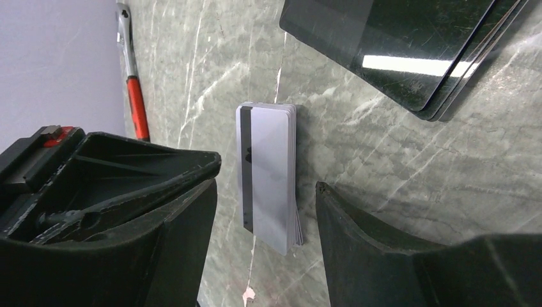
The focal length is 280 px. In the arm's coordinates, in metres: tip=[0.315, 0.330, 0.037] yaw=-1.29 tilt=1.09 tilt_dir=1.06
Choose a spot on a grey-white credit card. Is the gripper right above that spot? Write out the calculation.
Grey-white credit card: at (264, 119)
Spot straight below the gripper: (289, 181)
Error right in the picture ~ -0.018 m
Error up in the picture ~ 0.033 m
Picture right, in the arm's axes = (cos(yaw), sin(yaw)) = (cos(-1.29), sin(-1.29)) = (0.277, -0.961)
Picture up, in the arm's axes = (-sin(yaw), cos(yaw)) = (0.961, 0.277)
Move = error right * picture right + error up * picture up = -0.018 * (0.277, -0.961) + 0.033 * (0.961, 0.277) = (0.027, 0.026) m
New position = tip + move = (0.315, 0.330) + (0.027, 0.026) = (0.342, 0.356) m
Distance to move = sqrt(0.027**2 + 0.026**2) = 0.037 m
Lined up (within 0.02 m)? 0.037 >= 0.02, so no
